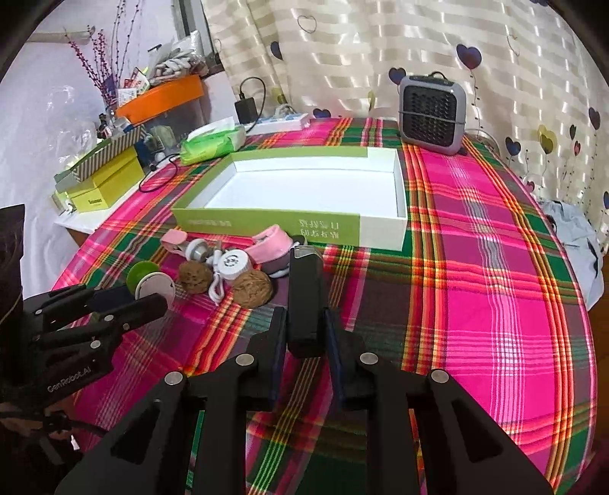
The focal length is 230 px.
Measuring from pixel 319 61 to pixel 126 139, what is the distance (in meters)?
0.500

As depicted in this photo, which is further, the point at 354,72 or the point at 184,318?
the point at 354,72

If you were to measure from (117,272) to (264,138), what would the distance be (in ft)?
1.312

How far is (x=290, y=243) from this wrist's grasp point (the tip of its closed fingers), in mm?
73

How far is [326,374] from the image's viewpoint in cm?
13.3

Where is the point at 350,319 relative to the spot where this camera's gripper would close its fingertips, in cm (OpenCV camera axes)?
(3.2, 0.8, 2.9)

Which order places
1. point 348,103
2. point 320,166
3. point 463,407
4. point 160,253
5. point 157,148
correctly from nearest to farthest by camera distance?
1. point 463,407
2. point 160,253
3. point 320,166
4. point 348,103
5. point 157,148

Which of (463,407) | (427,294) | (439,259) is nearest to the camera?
(463,407)

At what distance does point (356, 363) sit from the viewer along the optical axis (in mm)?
78

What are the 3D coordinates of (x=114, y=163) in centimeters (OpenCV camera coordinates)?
(-45.2, -21.9, 38.9)

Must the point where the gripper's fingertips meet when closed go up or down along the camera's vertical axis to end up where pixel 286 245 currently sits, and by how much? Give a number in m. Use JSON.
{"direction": "up", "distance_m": 0.044}

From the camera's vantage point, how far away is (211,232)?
0.245 meters

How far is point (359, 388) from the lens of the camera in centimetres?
6.9

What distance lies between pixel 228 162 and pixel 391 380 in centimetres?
35.1

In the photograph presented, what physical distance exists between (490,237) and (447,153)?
21.5 cm

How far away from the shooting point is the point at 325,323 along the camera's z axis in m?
0.112

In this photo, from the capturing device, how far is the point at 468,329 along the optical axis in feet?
0.433

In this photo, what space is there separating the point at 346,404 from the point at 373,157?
282 mm

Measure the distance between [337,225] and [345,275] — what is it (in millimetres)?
40

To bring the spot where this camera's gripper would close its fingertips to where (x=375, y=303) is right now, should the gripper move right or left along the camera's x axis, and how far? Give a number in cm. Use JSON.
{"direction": "right", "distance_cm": 5.1}

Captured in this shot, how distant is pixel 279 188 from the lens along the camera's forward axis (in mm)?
290

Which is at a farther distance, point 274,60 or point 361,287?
point 274,60

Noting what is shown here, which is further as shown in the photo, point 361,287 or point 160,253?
point 160,253

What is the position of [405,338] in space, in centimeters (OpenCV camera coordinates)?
(6.9, 5.6, 14.0)

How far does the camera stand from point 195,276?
0.180 metres

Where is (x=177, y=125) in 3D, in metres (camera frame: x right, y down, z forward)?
(-0.366, -0.376, 0.533)

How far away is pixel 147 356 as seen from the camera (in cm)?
15.1
